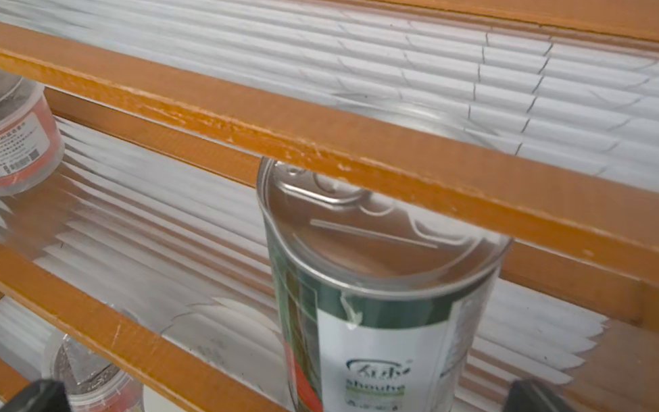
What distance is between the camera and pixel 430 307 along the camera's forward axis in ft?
0.412

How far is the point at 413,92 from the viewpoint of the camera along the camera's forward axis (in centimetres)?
13.7

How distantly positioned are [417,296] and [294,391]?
99 mm

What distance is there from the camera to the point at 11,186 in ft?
0.993

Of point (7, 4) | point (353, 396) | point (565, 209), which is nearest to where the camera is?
point (565, 209)

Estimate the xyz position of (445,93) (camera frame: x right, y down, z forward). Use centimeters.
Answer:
(3.4, -3.2, 13.7)

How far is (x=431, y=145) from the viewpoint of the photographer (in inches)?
4.66

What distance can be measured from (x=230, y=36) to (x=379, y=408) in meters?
0.134

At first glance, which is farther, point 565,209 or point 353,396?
point 353,396

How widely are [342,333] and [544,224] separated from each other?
0.062m

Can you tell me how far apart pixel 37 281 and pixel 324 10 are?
0.219 m

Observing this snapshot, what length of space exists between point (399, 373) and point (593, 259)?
0.218 feet

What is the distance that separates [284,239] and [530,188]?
0.210 ft

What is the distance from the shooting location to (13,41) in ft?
0.529

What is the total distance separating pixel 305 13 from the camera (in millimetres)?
172

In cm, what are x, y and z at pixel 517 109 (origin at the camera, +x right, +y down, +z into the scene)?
(5.3, -2.6, 13.2)

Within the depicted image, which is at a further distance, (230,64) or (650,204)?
(230,64)

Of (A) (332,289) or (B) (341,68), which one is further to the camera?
(B) (341,68)

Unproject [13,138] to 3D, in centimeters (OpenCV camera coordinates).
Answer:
(-21.5, -4.3, 28.6)

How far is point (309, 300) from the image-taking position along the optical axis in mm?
135

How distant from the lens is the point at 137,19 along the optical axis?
174mm

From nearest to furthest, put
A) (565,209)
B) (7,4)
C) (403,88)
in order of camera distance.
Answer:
(565,209)
(403,88)
(7,4)

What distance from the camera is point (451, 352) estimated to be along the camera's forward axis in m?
0.150
